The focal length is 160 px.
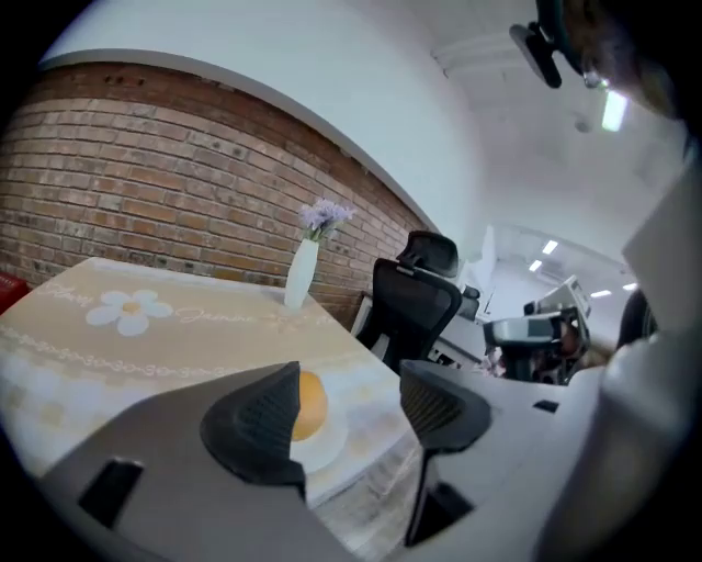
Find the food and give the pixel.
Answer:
[309,404]

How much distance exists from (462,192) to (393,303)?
5.126 feet

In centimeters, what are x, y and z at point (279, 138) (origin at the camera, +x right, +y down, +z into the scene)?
(-29.8, -58.9, 53.1)

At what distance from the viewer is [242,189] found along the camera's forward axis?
20.94 inches

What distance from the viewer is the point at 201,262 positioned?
51.9 centimetres

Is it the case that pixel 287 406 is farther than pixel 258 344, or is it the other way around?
pixel 258 344

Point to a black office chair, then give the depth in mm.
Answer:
(412, 295), 748 mm

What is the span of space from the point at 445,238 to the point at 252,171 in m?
0.873

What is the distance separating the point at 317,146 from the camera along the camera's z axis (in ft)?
2.087

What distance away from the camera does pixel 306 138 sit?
593 mm

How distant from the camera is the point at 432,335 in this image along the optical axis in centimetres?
69.6

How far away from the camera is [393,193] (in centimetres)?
103.3

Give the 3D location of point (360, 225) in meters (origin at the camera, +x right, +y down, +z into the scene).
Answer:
(0.055, -0.329, 0.958)

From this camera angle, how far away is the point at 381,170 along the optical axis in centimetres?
77.1

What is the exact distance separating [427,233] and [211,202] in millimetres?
951

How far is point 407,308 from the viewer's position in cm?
78.9

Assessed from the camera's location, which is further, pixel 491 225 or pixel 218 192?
pixel 491 225

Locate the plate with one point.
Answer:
[328,441]

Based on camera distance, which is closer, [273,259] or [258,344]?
[258,344]

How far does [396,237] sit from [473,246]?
1.557 metres
